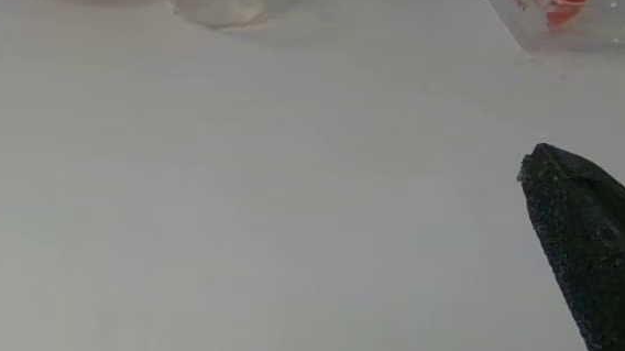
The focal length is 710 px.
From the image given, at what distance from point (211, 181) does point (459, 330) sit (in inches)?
5.44

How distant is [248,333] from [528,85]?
26.7cm

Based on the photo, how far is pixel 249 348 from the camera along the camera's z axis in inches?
11.23

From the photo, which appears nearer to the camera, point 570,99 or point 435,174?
point 435,174

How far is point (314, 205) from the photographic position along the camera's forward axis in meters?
0.358

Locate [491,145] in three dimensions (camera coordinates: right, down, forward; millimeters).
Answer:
(96, -16, 415)

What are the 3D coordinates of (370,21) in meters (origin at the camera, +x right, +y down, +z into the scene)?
(0.038, -0.107, 0.510)

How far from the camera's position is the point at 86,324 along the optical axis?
28.1 cm

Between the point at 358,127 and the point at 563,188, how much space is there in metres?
0.299

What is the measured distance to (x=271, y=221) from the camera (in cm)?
34.5

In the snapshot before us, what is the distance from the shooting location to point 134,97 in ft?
1.336

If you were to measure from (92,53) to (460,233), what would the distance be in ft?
0.816

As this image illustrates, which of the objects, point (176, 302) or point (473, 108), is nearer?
point (176, 302)

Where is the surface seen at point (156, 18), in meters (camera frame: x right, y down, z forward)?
(-0.108, -0.108, 0.481)

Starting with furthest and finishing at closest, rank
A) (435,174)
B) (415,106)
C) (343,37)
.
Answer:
1. (343,37)
2. (415,106)
3. (435,174)

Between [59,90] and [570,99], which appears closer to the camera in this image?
[59,90]

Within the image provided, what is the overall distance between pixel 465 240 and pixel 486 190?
0.043 metres

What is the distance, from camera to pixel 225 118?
15.88 inches

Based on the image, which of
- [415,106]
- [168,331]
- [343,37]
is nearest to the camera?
[168,331]

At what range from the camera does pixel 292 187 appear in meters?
0.366

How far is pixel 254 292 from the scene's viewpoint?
30.9 cm

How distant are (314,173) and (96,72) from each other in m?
0.153

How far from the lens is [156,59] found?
44.1 centimetres
